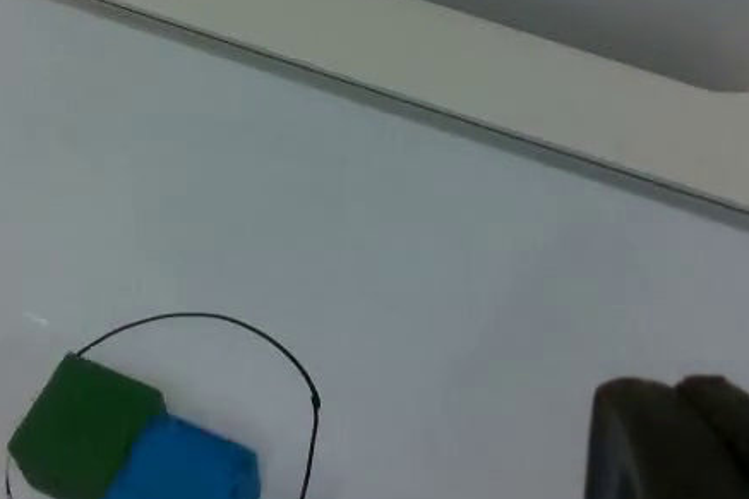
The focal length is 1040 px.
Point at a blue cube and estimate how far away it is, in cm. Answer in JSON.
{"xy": [184, 492], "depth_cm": 43.2}
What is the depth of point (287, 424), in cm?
50.4
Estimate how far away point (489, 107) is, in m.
0.636
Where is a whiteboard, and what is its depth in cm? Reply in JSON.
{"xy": [50, 167], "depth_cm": 60.9}
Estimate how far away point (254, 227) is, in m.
0.577
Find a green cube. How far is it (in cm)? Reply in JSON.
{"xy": [88, 415], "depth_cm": 45.6}
